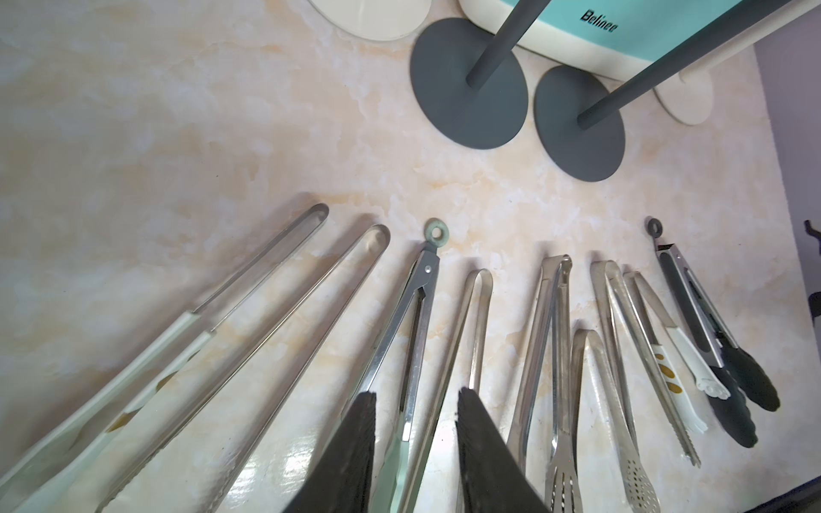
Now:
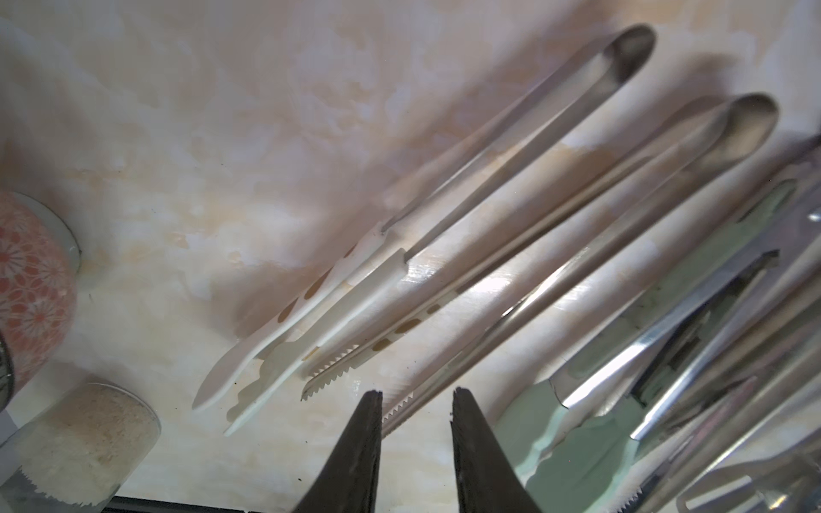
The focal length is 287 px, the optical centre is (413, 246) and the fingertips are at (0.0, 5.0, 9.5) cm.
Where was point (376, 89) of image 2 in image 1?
[197, 236]
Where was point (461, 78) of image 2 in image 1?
[250, 228]
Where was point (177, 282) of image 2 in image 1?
out of view
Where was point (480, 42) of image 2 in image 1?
[257, 213]
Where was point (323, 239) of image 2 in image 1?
[145, 334]
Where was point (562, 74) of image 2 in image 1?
[296, 223]
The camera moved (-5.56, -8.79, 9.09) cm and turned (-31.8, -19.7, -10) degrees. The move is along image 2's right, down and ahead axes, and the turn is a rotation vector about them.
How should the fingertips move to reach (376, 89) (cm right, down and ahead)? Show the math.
Same point in image 1: (197, 236)
Lens distortion: small
Corrected for the turn = (197, 236) rotated by (31.8, 19.7, 10) degrees = (316, 40)
Parallax in x = 316 − 376 = -60 px
Pixels from centre = 316 − 413 = -97 px
Depth = (focal length × move right − pixels from centre × move ahead) / parallax = (287 × (-5.56) − (-97) × 9.09) / (-60) = (-1595.72 − (-881.73)) / (-60) = -713.99 / (-60) = 11.9 cm
Right of the camera ≈ -1.6 cm
Down from the camera ≈ -6.1 cm
From the fingertips = (right, down, depth) − fingertips = (-1.6, -6.1, 11.9) − (0.0, 5.0, 9.5) = (-1.6, -11.1, 2.4) cm
Between the fingers? no
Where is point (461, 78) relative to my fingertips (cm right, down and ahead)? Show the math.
Same point in image 1: (250, 228)
Lens distortion: small
Corrected for the turn = (250, 228) rotated by (31.8, 19.7, 10) degrees = (363, 32)
Parallax in x = 363 − 461 = -98 px
Pixels from centre = 363 − 413 = -50 px
Depth = (focal length × move right − pixels from centre × move ahead) / parallax = (287 × (-5.56) − (-50) × 9.09) / (-98) = (-1595.72 − (-454.5)) / (-98) = -1141.22 / (-98) = 11.6 cm
Right of the camera ≈ 2.0 cm
Down from the camera ≈ -6.3 cm
From the fingertips = (right, down, depth) − fingertips = (2.0, -6.3, 11.6) − (0.0, 5.0, 9.5) = (2.0, -11.3, 2.1) cm
Between the fingers? no
